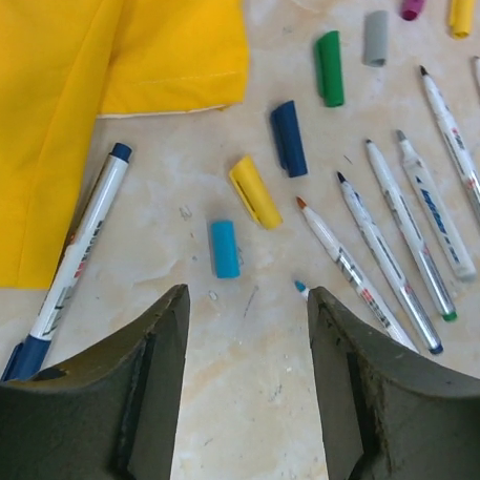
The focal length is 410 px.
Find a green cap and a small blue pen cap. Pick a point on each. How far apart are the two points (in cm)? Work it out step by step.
Green cap: pixel (328, 47), depth ≈ 23.5 cm
Small blue pen cap: pixel (223, 233), depth ≈ 21.7 cm
Offset in the image plane ≈ 12.3 cm
Depth offset = 23.5 - 21.7 = 1.8 cm
Distance = sqrt(offset in the image plane^2 + depth offset^2) = sqrt(12.3^2 + 1.8^2) = 12.4 cm
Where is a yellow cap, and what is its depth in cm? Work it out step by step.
Pixel: (246, 179)
Opposite edges: (238, 163), (272, 228)
Apparent size = sqrt((272 - 238)^2 + (228 - 163)^2) = 73 px
Real size ≈ 4.0 cm
Distance from the camera = focal length * real size / apparent size = 410 * 4.0 / 73 = 22.5 cm
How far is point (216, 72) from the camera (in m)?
0.20
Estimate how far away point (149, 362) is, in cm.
9.1
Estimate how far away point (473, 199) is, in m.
0.28
